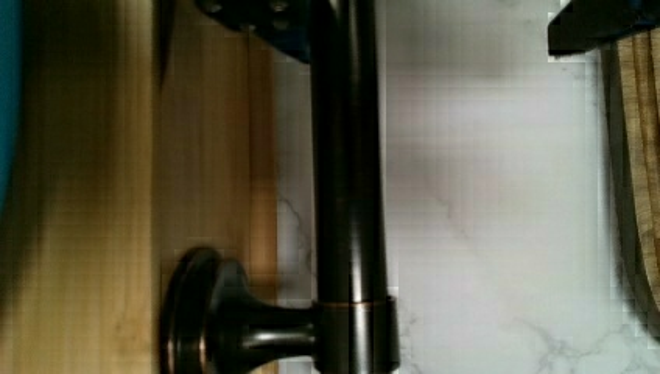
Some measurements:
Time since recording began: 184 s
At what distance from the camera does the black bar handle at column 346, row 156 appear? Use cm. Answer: About 14.0 centimeters
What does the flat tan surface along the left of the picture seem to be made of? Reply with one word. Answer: Wood
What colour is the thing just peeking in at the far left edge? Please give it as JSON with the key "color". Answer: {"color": "teal"}
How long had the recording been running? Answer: It had been running for 184 seconds.
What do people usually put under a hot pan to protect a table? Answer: A trivet
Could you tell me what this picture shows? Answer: A close view of a dark, glossy bar on a round-based mount, fixed to a wooden surface, with a pale marble-patterned surface beside it.
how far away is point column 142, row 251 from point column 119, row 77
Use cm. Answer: About 3.9 centimeters
